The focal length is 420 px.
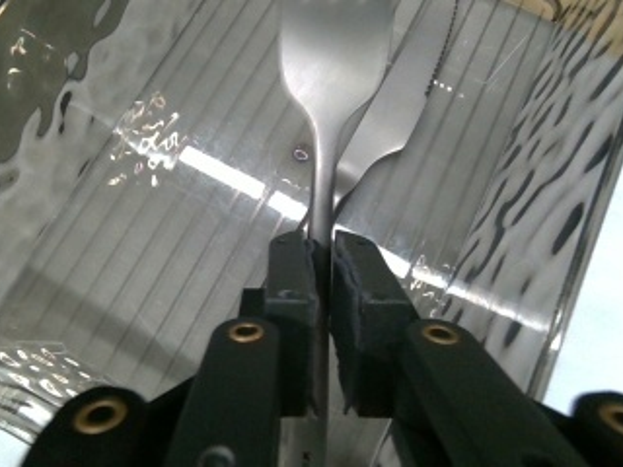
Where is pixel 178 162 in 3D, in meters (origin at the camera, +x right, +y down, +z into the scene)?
(-0.055, -0.029, 0.170)

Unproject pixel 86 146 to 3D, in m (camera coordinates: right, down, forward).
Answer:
(-0.093, -0.036, 0.167)

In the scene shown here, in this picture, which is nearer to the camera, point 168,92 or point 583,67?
point 583,67

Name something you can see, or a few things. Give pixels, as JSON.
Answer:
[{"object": "fork", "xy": [333, 67]}]

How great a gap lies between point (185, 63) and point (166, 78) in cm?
1.1

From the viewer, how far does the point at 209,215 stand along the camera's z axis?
0.167m

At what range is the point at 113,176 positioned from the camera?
0.166m

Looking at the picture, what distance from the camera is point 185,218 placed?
166mm

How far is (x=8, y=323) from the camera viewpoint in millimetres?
151

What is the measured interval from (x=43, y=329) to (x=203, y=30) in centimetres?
14.2

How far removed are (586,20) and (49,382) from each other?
0.814ft

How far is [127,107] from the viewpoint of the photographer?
0.567 feet

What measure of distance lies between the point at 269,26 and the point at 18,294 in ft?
0.509

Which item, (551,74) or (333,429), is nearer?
(333,429)

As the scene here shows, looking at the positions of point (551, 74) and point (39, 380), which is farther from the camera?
point (551, 74)

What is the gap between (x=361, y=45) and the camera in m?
0.083

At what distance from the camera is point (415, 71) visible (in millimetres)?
189

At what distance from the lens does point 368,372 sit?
0.238 ft
